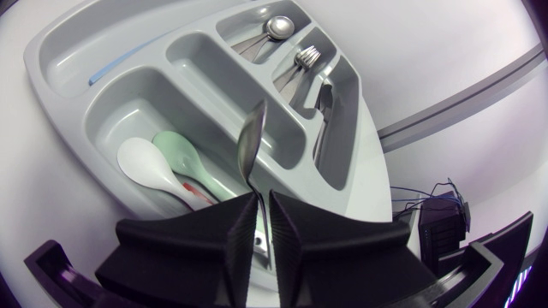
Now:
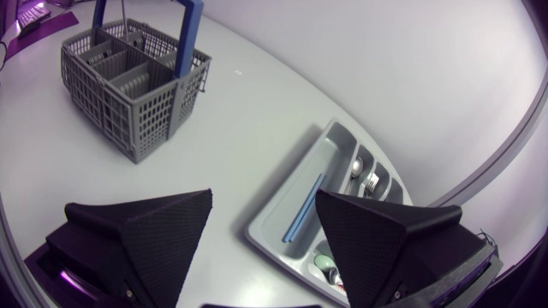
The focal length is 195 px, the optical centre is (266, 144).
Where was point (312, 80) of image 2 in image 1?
out of view
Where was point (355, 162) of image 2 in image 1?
[281, 21]
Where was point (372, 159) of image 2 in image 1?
[307, 22]
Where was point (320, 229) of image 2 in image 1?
[144, 46]
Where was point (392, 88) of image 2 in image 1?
out of view
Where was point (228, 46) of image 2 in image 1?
out of view
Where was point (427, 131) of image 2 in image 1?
[394, 38]
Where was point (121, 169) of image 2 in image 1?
out of view
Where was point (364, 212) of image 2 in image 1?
on the gripper
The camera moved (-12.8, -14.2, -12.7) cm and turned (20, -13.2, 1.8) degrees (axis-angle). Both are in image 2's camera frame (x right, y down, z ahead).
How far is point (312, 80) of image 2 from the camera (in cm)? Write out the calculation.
In image 1: out of view, so can't triangulate
Estimated depth ~ 69.5 cm
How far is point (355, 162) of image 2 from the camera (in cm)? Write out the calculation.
In image 1: (281, 21)
Lens distortion: too large to triangulate
Estimated depth ~ 43.2 cm
